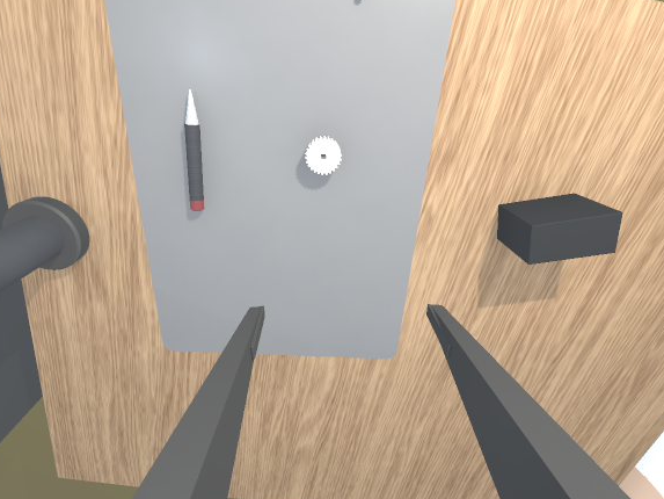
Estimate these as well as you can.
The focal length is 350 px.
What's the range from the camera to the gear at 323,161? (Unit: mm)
380 mm
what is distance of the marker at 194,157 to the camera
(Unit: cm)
37.9 cm
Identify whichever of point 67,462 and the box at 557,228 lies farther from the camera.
point 67,462
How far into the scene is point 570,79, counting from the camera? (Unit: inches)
14.8 in
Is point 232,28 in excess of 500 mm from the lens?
no
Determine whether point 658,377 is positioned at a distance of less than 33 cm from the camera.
no
